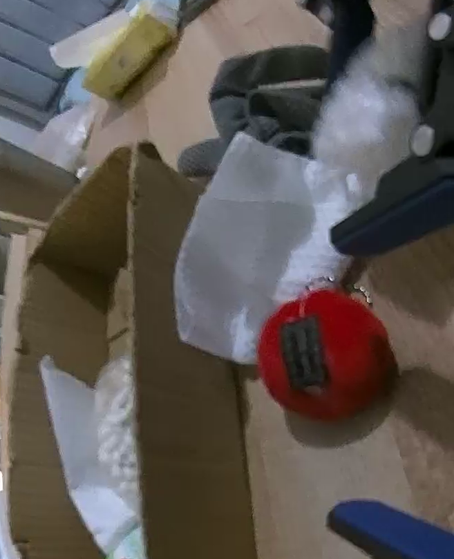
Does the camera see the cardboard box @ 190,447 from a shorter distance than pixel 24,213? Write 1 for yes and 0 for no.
1
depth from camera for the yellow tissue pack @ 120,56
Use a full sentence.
The scene depth at the yellow tissue pack @ 120,56 is 41.8 centimeters.
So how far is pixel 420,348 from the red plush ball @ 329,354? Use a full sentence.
The Euclidean distance from pixel 420,348 to the red plush ball @ 329,354 measures 3.7 centimeters.
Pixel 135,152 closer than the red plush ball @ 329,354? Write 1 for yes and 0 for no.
0
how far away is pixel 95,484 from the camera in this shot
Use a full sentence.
In camera coordinates, pixel 95,484 has a depth of 21.0 centimeters.
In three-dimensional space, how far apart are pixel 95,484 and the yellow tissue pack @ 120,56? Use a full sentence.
The distance separating pixel 95,484 and the yellow tissue pack @ 120,56 is roughly 42.4 centimeters.
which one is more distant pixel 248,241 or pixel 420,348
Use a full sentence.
In this photo, of pixel 248,241 and pixel 420,348, the more distant one is pixel 248,241.
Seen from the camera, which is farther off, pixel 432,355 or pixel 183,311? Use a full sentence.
For pixel 432,355 versus pixel 183,311, the deeper object is pixel 183,311.
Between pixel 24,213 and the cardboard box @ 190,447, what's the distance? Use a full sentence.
From pixel 24,213 to the cardboard box @ 190,447 it is 36.1 centimeters.
